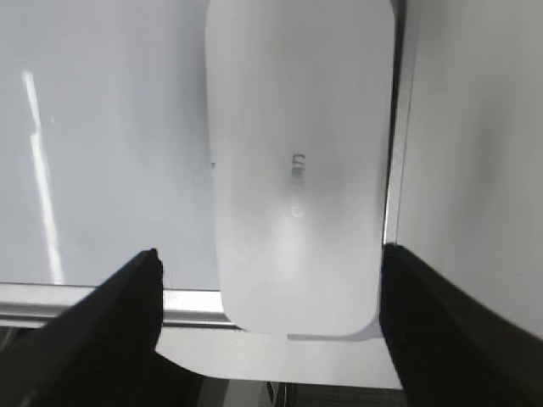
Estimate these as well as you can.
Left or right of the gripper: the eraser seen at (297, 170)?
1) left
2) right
2

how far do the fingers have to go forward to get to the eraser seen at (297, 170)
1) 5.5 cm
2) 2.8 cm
1

